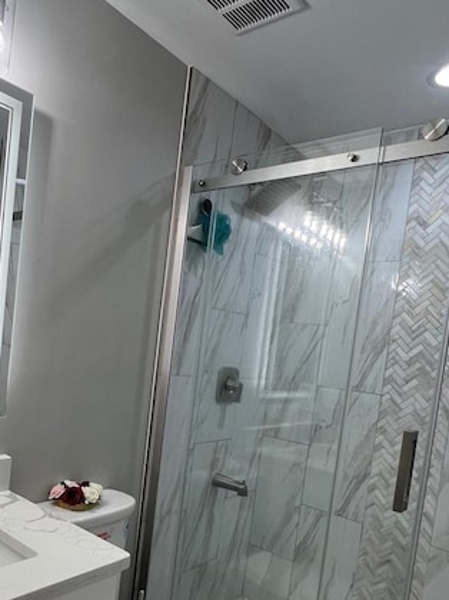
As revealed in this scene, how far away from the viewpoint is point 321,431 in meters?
1.84

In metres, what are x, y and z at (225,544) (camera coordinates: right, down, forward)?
(0.00, 1.05, 2.02)

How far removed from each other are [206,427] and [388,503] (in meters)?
0.80

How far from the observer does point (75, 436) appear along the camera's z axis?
157 cm

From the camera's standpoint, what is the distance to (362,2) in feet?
5.51

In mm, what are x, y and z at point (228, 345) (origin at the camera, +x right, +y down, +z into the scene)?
(1, 206, 2092)

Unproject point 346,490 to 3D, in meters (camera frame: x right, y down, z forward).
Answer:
(0.50, 0.81, 2.10)

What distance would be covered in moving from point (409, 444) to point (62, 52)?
161 cm

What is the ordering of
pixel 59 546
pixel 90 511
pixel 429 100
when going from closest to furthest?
pixel 59 546
pixel 90 511
pixel 429 100

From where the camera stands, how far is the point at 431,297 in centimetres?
225

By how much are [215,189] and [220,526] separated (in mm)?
1378

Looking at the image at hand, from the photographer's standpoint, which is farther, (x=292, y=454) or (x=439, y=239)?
(x=439, y=239)

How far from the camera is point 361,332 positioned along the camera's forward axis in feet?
7.07

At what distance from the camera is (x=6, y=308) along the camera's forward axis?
1344 mm

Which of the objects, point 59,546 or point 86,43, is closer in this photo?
point 59,546

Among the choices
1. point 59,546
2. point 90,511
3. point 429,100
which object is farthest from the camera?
point 429,100

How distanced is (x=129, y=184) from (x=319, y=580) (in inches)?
62.5

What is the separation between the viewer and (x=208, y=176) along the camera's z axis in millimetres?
2015

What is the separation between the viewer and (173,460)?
77.0 inches

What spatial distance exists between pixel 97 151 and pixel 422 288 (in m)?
1.43

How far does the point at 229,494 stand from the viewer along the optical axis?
2.04 metres

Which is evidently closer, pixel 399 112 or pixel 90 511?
pixel 90 511

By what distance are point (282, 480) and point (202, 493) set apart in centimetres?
35
